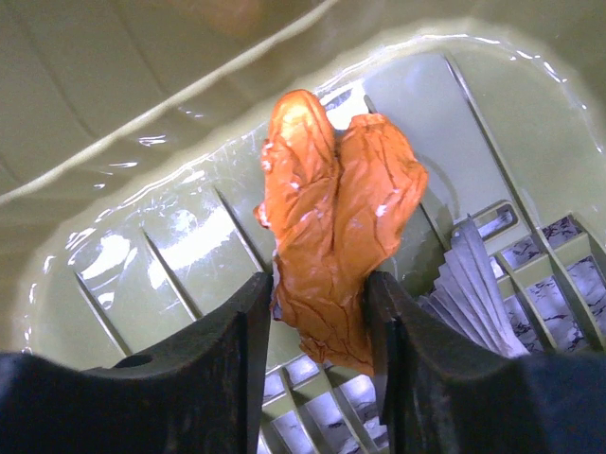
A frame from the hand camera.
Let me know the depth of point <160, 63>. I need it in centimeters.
15.8 centimeters.

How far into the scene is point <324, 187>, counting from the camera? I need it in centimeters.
12.2 centimeters.

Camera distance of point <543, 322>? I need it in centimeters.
14.1 centimeters.

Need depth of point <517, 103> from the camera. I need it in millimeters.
140 millimeters.

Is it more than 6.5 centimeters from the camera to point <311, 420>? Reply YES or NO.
YES.

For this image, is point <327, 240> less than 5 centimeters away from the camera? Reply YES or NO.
NO.

